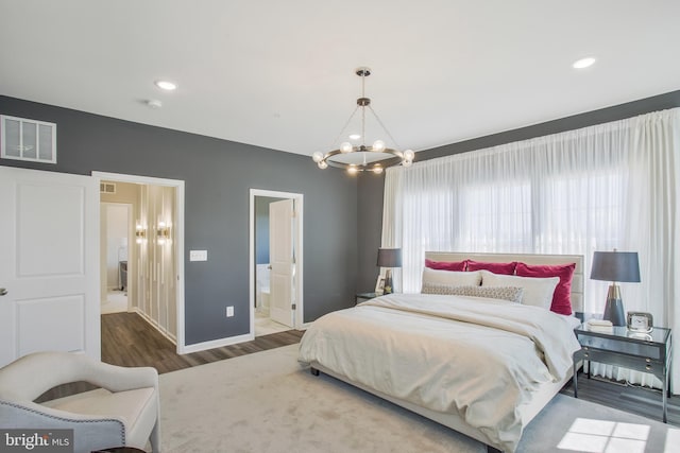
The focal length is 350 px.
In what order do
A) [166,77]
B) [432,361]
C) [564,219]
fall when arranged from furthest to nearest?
[564,219], [166,77], [432,361]

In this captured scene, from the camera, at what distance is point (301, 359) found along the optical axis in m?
3.51

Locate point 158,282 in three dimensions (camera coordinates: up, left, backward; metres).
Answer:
(-0.87, 2.80, -5.39)

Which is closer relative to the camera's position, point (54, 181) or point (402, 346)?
point (402, 346)

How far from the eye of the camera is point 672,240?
3.13 m

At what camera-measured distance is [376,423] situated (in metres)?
2.63

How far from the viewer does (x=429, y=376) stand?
2475 mm

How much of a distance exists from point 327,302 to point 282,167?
2367 millimetres

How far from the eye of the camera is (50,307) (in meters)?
3.40

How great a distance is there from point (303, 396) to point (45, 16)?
3305 mm

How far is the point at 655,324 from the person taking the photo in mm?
3213

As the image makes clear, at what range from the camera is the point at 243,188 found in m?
4.93

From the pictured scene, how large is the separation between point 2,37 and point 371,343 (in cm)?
342

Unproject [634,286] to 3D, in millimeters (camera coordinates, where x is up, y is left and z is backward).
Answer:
(-582, -2834, -3355)

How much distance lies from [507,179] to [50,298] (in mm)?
5164

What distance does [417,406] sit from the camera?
8.59ft

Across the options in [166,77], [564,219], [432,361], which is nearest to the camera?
[432,361]

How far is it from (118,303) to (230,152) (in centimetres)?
516

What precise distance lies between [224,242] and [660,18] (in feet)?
15.2

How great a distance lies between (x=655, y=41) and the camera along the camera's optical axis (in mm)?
2424

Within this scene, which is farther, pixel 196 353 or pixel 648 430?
pixel 196 353

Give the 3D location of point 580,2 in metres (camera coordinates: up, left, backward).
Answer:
(1.31, -1.40, -2.03)
